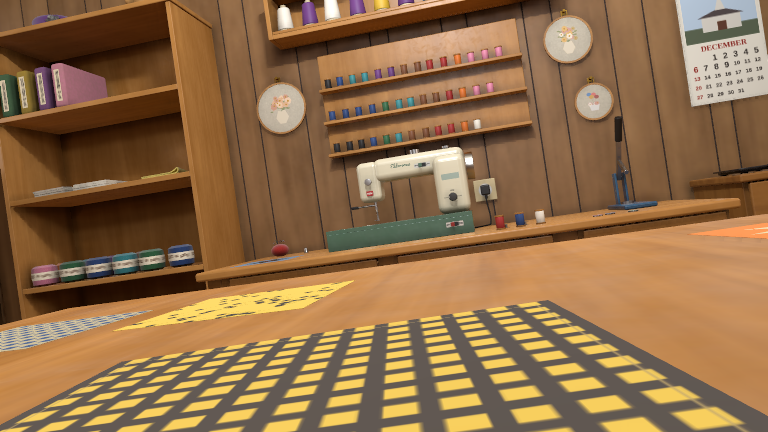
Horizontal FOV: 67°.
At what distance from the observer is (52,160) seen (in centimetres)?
248.4

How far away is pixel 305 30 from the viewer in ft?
7.366

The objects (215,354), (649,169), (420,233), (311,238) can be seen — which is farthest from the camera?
(311,238)

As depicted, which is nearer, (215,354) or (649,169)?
(215,354)

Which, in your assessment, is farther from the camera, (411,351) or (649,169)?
(649,169)

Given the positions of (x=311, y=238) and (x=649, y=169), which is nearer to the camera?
(x=649, y=169)

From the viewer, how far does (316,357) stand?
17.5 centimetres

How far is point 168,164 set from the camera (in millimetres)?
2471

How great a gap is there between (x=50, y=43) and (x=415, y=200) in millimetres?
1597

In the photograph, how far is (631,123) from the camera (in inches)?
86.47

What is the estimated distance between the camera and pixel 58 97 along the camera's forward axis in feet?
7.203

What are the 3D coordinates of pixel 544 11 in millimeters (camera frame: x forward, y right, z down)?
(2240, 618, -787)

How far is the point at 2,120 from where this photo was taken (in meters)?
2.221

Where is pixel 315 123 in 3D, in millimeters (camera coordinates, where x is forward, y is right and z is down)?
(2389, -281, -380)

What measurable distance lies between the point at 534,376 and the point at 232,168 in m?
2.429

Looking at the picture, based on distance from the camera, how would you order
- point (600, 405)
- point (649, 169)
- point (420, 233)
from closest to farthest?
point (600, 405) → point (420, 233) → point (649, 169)

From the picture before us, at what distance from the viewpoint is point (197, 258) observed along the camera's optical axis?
2.457 meters

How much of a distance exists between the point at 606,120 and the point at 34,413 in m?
2.296

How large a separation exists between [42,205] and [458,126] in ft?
5.557

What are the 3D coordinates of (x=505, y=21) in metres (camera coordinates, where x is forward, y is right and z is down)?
(2.253, 0.470, -0.753)

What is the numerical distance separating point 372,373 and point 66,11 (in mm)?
2938

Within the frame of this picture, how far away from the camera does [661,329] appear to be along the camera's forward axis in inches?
5.87

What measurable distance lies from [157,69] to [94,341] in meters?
2.433
